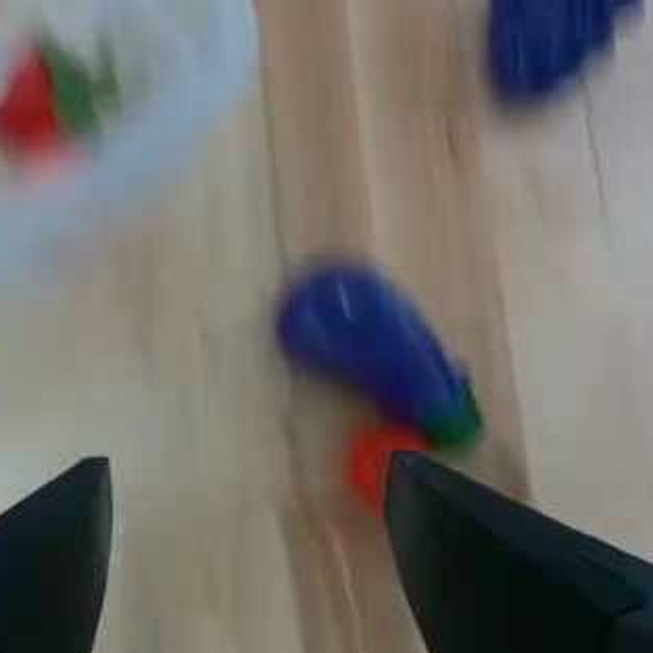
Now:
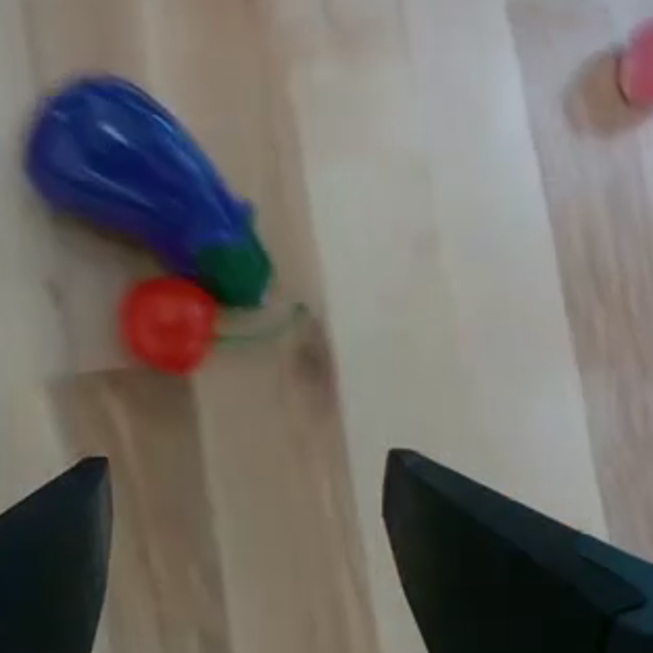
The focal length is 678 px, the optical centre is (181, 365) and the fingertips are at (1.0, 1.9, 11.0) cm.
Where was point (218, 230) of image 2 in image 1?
[431, 385]
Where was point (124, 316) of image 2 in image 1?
[347, 456]
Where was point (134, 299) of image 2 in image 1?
[357, 442]
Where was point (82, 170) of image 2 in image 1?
[323, 338]
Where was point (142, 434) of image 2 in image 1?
[356, 562]
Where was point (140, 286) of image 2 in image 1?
[363, 432]
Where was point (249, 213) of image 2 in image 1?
[461, 368]
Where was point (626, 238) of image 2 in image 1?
out of view
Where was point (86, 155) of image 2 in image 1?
[328, 328]
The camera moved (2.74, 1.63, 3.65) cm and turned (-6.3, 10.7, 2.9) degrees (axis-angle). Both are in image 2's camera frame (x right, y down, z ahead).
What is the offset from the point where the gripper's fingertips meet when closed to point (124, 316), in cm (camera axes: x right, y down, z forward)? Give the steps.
In image 1: (347, 456)
Lens distortion: small
Corrected for the turn = (347, 456) rotated by (6.3, -10.7, -2.9) degrees = (219, 374)
Shift in x = 219 - 124 = 95 px
Pixels from centre = 219 - 181 = 38 px
Depth = (focal length * move right - pixels from centre * move ahead) / shift = (678 * 2.74 - 38 * 3.65) / 95 = (1857.72 - 138.7) / 95 = 1719.02 / 95 = 18.1 cm
Right of the camera = (x - centre x) * depth / focal length = (124 - 181) * 18.1 / 678 = -1.5 cm
Down from the camera = (y - centre y) * depth / focal length = (316 - 365) * 18.1 / 678 = -1.3 cm
Offset = (right, down, depth) - fingertips = (-1.5, -1.3, 18.1) - (1.0, 1.9, 11.0) = (-2.5, -3.2, 7.1) cm
Would the fingertips close on that exact spot? no
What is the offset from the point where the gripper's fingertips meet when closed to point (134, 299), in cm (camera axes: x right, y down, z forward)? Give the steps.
In image 1: (357, 442)
Lens distortion: small
Corrected for the turn = (357, 442) rotated by (6.3, -10.7, -2.9) degrees = (228, 360)
Shift in x = 228 - 134 = 94 px
Pixels from centre = 228 - 181 = 47 px
Depth = (focal length * move right - pixels from centre * move ahead) / shift = (678 * 2.74 - 47 * 3.65) / 94 = (1857.72 - 171.55) / 94 = 1686.17 / 94 = 17.9 cm
Right of the camera = (x - centre x) * depth / focal length = (134 - 181) * 17.9 / 678 = -1.2 cm
Down from the camera = (y - centre y) * depth / focal length = (299 - 365) * 17.9 / 678 = -1.7 cm
Offset = (right, down, depth) - fingertips = (-1.2, -1.7, 17.9) - (1.0, 1.9, 11.0) = (-2.2, -3.6, 6.9) cm
Would the fingertips close on that exact spot? no
